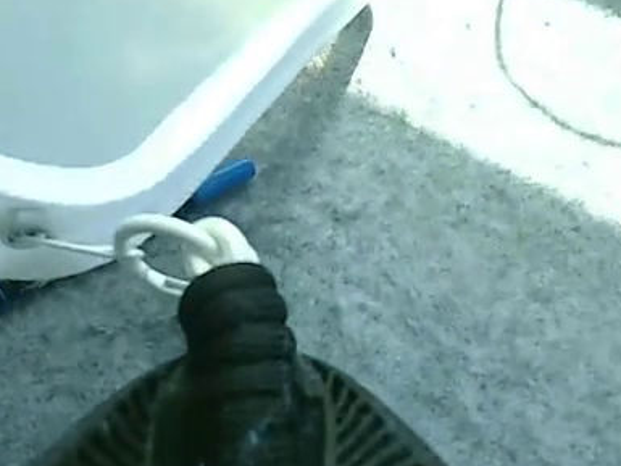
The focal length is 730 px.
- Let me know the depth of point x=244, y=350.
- 0.112 m
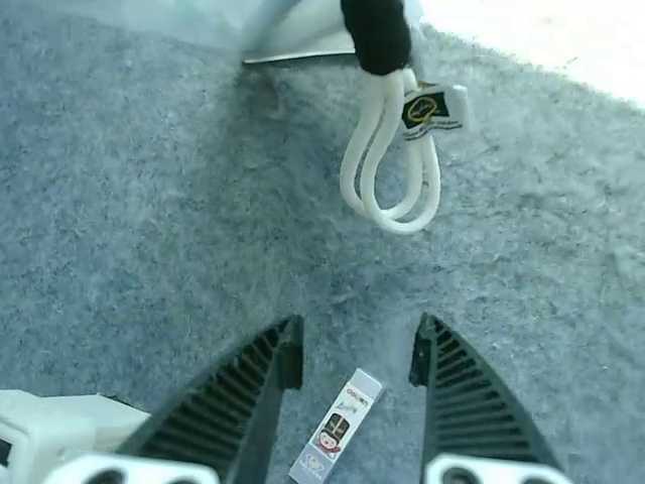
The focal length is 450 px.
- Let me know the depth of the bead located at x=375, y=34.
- 0.126 m
